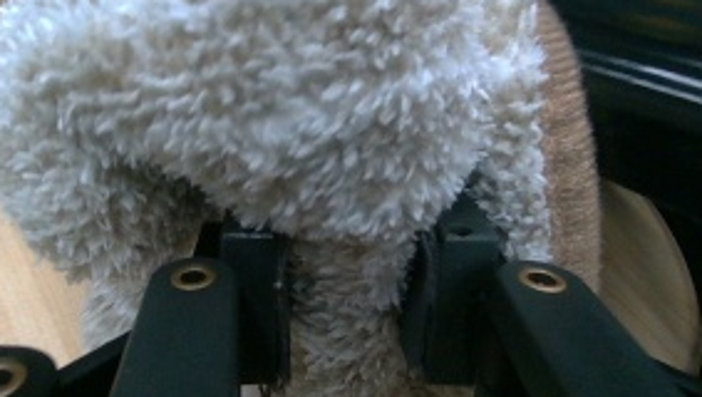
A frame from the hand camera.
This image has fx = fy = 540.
Compared with the spot at pixel (497,212), is the spot at pixel (75,383) farther from the camera? True or false?
false
Please tell me the depth of the spot at pixel (214,58) as seen from the camera. (Unit: centimetres) Reply in plain English.
About 7.1 cm from the camera.
Camera-to-spot at pixel (296,289) range (centimetres)? Reply in plain English.
The camera is 9.0 cm from the spot at pixel (296,289).
How far is the spot at pixel (296,289) located from the spot at pixel (497,212) (centimetres)? Reply in plain English.
Just about 3.7 cm.
Need to know if the spot at pixel (564,227) is further from the camera than the spot at pixel (95,63). True or false?
true
depth from camera for the spot at pixel (504,306)
(Unit: centimetres) Reply in plain English.
7.4 cm from the camera.
How far is the spot at pixel (504,306) to the spot at pixel (95,63) (centimetres)? Reply in plain English.
6.4 cm or so.
